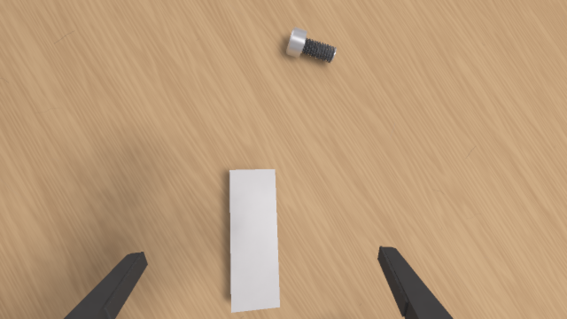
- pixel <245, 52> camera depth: 12.2 inches.
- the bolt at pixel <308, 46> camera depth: 11.9 inches.
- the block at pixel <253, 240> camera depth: 10.0 inches.
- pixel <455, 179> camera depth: 13.1 inches.
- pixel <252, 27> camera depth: 12.5 inches.
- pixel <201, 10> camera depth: 12.2 inches.
